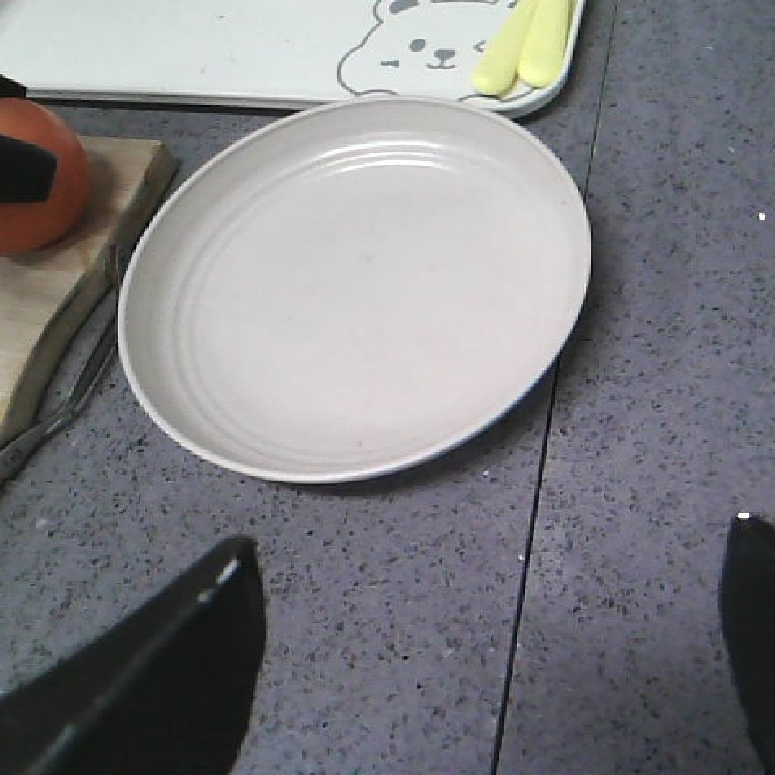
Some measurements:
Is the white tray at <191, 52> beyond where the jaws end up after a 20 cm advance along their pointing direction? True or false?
True
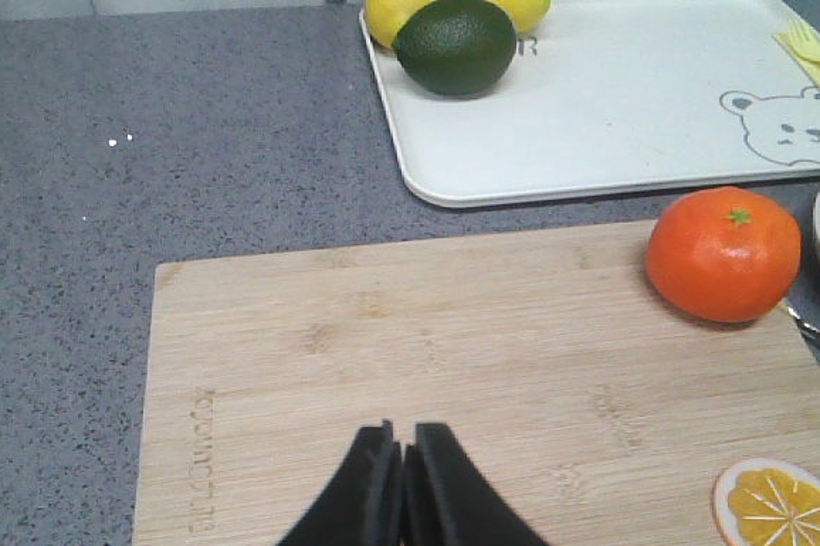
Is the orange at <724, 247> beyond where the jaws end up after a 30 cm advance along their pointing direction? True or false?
False
